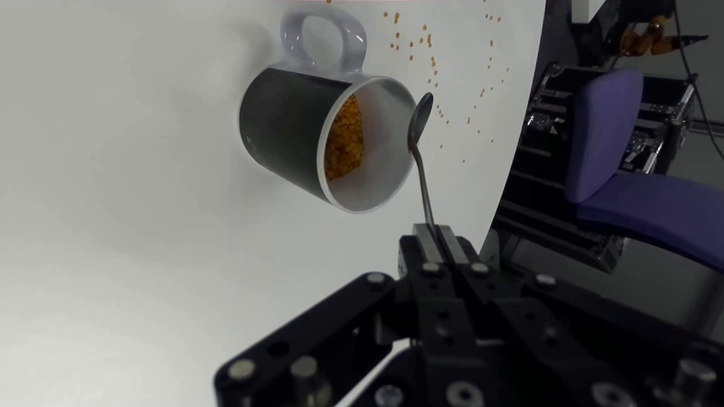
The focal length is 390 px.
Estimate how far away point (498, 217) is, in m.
1.972
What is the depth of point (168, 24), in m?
0.231
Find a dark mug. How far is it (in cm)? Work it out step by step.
Pixel: (297, 94)
Edges: (300, 186), (364, 59)
Apparent span = sqrt((364 - 300)^2 + (186 - 59)^2) = 142 px
True span ≈ 8.8 cm
Depth = focal length * true span / apparent span = 390 * 8.8 / 142 = 24.2 cm
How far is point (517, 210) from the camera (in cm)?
190.5
